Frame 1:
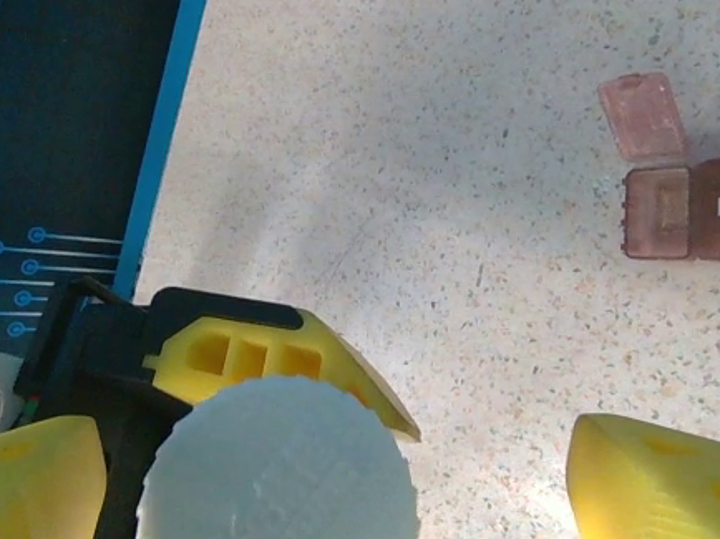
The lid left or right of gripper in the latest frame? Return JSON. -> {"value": "right"}
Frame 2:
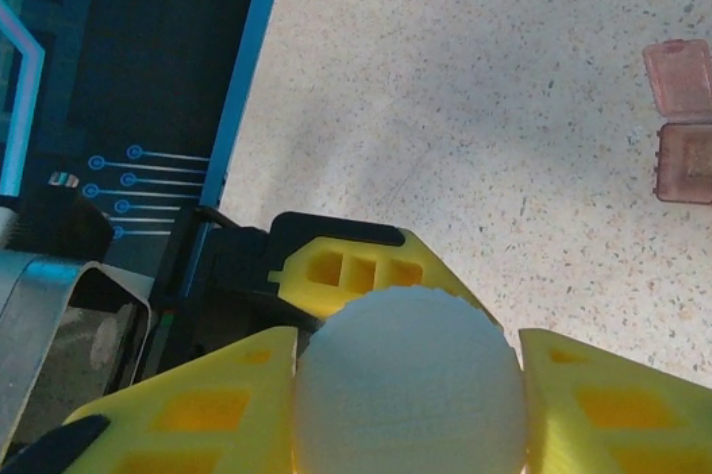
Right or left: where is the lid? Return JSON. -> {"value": "right"}
